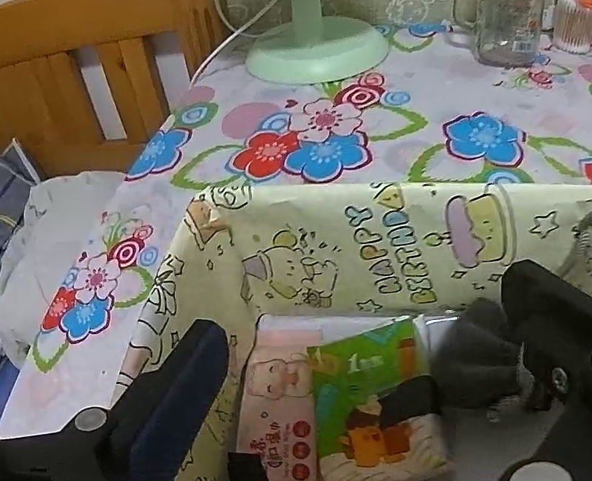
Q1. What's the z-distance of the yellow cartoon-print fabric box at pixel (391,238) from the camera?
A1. 206 millimetres.

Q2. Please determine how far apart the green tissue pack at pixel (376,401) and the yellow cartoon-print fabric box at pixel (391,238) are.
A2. 74 millimetres.

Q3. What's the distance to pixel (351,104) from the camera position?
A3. 441 millimetres.

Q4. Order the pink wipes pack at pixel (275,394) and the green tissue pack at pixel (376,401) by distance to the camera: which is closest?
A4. The green tissue pack.

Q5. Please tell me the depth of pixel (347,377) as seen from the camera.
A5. 198 millimetres.

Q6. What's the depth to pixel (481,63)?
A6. 475 millimetres.

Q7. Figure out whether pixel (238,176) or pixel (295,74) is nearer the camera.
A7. Pixel (238,176).

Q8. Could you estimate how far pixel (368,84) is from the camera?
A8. 467 millimetres.

